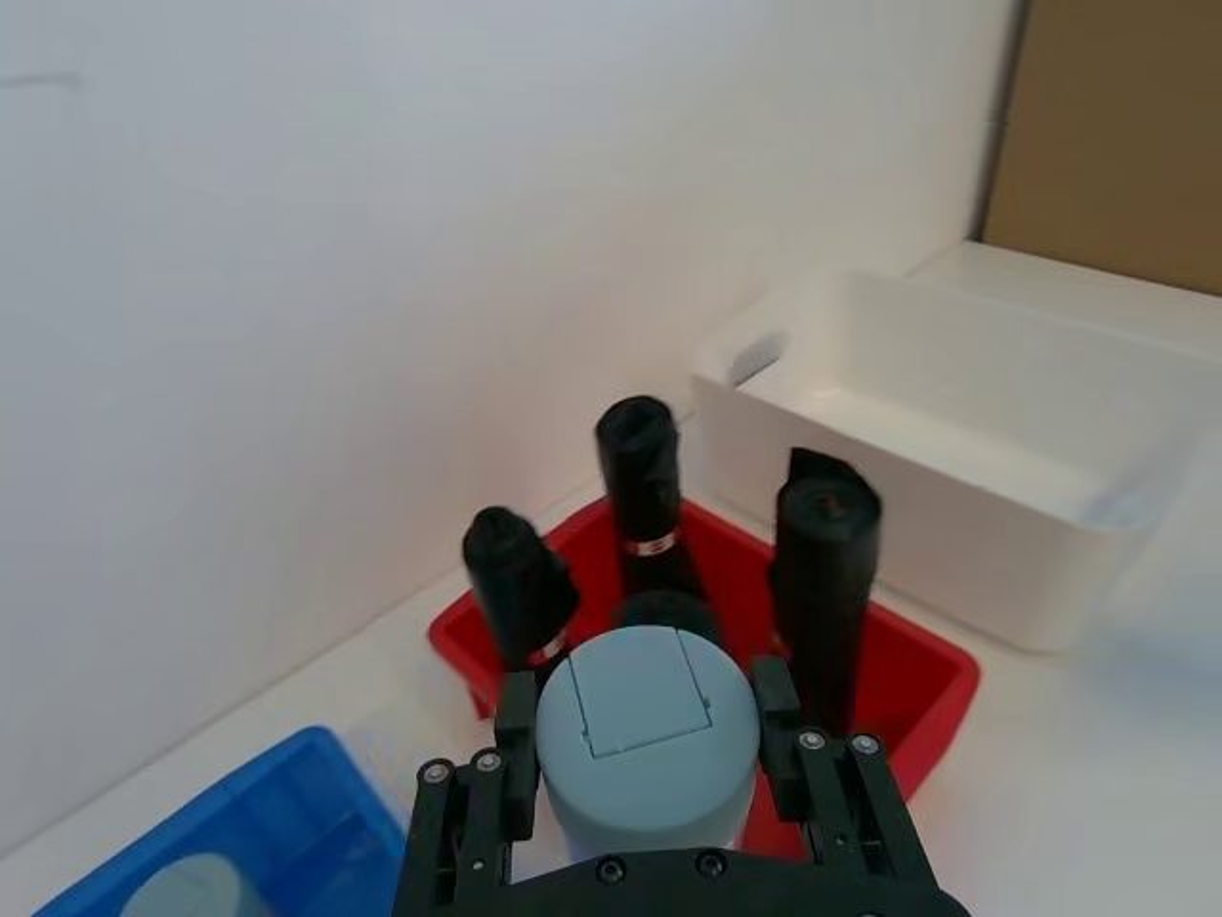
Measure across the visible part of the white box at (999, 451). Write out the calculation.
Physical span ~ 30.2 cm
Edge pixels: (727, 327), (1156, 523)
Span in the image = sqrt((1156 - 727)**2 + (523 - 327)**2) = 472 px
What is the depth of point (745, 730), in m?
0.165
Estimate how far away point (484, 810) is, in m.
0.150
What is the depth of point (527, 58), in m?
0.438
